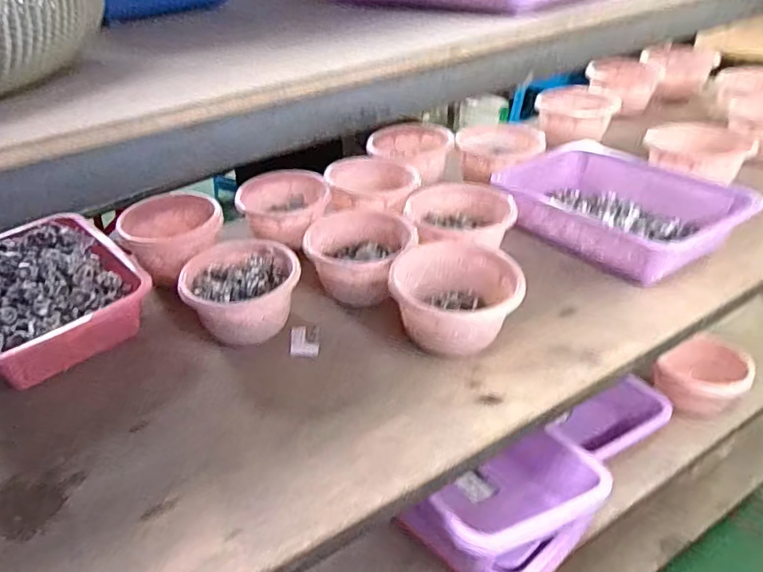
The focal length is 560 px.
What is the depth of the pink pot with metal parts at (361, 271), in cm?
76.5
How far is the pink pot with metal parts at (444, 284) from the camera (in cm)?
67.7
